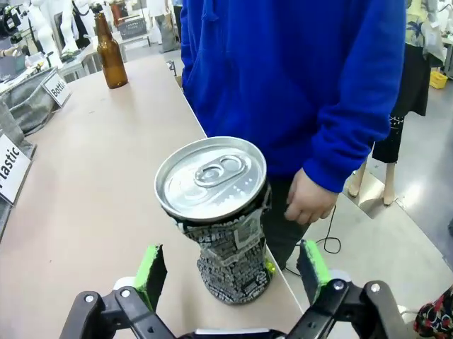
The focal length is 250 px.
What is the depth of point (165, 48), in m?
4.370
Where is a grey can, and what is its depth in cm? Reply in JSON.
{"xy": [221, 219], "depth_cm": 9.8}
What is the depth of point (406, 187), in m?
1.390
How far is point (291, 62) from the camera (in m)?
0.321
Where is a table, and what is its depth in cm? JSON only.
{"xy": [93, 177], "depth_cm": 30.5}
